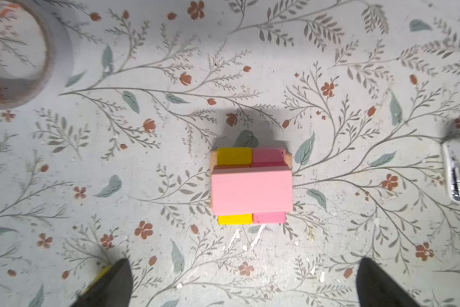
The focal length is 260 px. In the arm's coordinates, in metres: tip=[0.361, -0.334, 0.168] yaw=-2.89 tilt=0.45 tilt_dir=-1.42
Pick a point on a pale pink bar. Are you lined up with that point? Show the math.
Pale pink bar: at (251, 188)
Spot straight below the gripper: (234, 198)
Error right in the picture ≈ 0.012 m
Error up in the picture ≈ 0.006 m
Picture right, in the arm's axes = (cos(yaw), sin(yaw)) = (cos(-2.89), sin(-2.89)) = (-0.969, -0.249)
Picture up, in the arm's axes = (-sin(yaw), cos(yaw)) = (0.249, -0.969)
Move = error right · picture right + error up · picture up = 0.012 · (-0.969, -0.249) + 0.006 · (0.249, -0.969) = (-0.010, -0.009) m
Target = tip + move = (0.361, -0.334) + (-0.010, -0.009) = (0.351, -0.343) m
Length of the move = √((-0.010)² + (-0.009)²) = 0.013 m
Lined up (within 0.02 m)? 0.013 < 0.02, so yes
